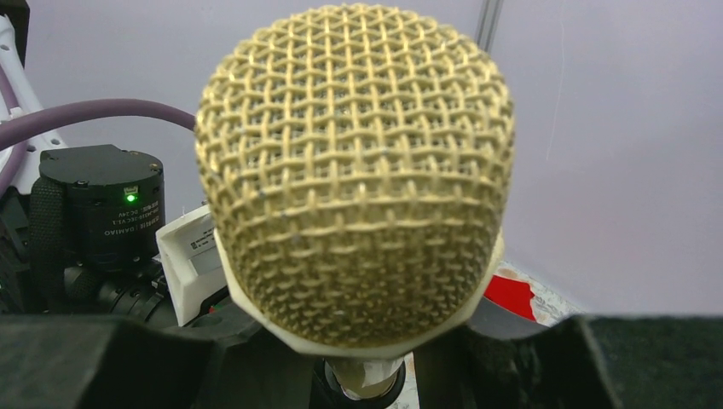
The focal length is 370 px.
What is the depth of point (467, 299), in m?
0.065
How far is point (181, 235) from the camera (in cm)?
16.0
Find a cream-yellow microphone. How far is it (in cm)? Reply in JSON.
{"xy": [355, 121], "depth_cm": 5.5}
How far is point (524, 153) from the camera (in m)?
0.768
